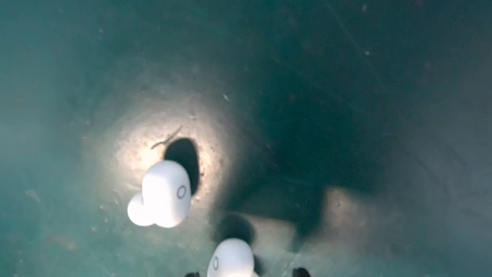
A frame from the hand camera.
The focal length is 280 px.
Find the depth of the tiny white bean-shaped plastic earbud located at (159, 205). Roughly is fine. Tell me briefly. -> Somewhere near 9 cm.
